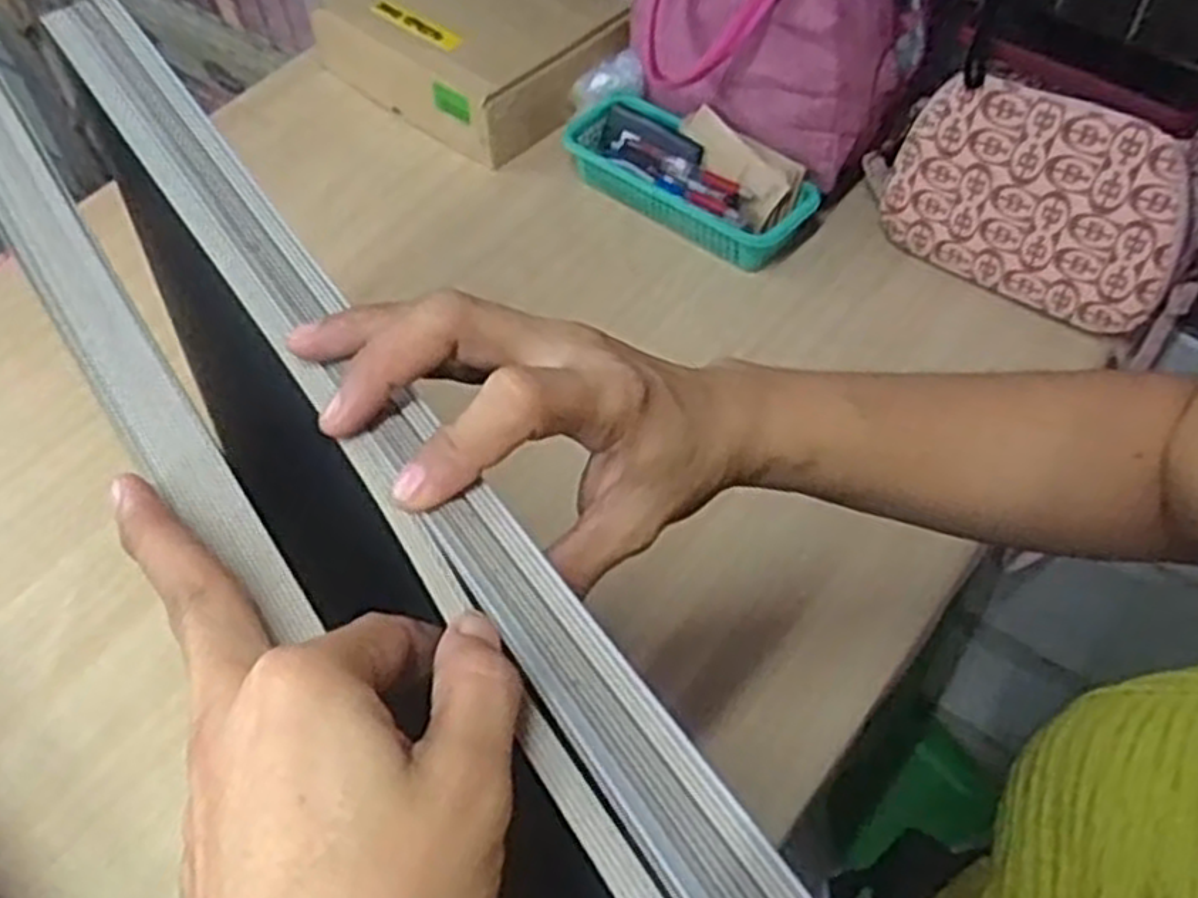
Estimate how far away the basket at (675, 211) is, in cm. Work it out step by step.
Opposite edges: (567, 123), (802, 238)
Physical size ≈ 22.2 cm
Size in the image = sqrt((802 - 567)^2 + (238 - 123)^2) = 262 px
Focal length ≈ 1030 px
Depth = focal length * physical size / size in the image = 1030 * 22.2 / 262 = 87.3 cm
